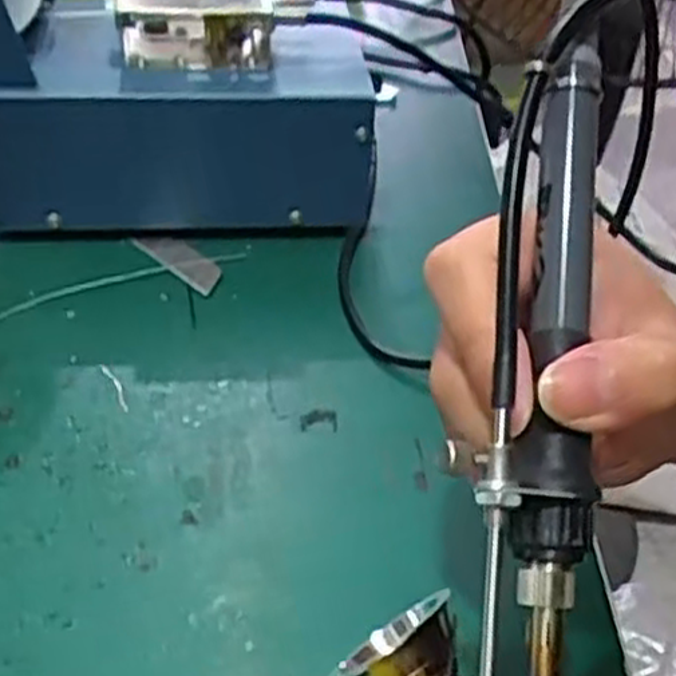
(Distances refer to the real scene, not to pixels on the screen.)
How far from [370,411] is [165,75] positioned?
170 millimetres

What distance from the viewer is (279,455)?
368mm

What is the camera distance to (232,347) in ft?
1.358

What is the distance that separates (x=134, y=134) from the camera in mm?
444

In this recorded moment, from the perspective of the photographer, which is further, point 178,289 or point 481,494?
point 178,289

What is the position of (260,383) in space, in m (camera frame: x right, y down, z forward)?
(-0.030, 0.018, 0.396)

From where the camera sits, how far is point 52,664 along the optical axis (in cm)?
29.2

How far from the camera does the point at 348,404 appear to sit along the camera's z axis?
15.40 inches

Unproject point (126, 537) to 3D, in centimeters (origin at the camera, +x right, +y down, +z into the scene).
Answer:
(-7.1, 6.7, 33.2)

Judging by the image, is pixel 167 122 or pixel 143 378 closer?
pixel 143 378

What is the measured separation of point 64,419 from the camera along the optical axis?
372mm

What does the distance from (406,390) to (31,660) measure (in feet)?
0.581

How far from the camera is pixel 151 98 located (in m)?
0.430

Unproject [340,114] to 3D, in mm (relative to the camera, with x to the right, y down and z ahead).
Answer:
(1, -97, 450)

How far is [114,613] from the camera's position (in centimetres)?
30.8

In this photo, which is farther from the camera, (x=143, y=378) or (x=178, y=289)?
(x=178, y=289)

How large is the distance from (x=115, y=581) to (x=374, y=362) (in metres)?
0.147

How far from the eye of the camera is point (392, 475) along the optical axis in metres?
0.362

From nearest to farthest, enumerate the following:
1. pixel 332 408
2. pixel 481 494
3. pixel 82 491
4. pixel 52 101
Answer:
pixel 481 494 < pixel 82 491 < pixel 332 408 < pixel 52 101

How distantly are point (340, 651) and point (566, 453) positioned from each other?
117 mm

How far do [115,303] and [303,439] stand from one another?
4.40 inches

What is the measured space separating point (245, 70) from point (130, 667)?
26.7 centimetres

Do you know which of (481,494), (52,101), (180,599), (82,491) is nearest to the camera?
(481,494)
